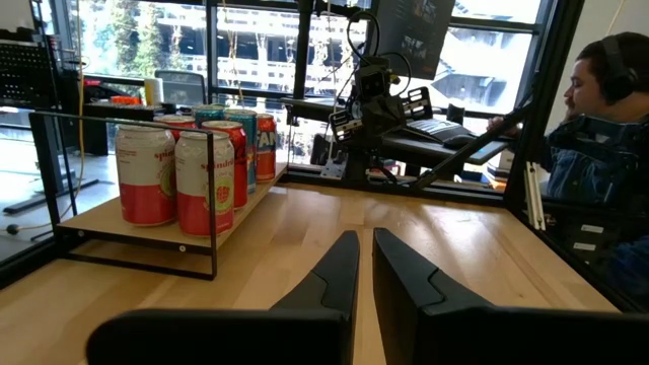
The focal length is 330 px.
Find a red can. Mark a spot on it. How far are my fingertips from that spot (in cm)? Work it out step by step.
Where the fingertips would meet: at (357, 243), depth ~ 11.0 cm
Red can: at (267, 127), depth ~ 57.5 cm
Forward = object depth - fingertip depth = 57.5 - 11.0 = 46.5 cm
Right of the fingertips ~ -11.6 cm
Down from the fingertips ~ -12.2 cm
Distance = sqrt(forward**2 + right**2 + down**2) = sqrt(46.5**2 + (-11.6)**2 + (-12.2)**2) = 49.5 cm
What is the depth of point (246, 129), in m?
0.499
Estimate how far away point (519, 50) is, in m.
3.245
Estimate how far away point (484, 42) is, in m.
3.270
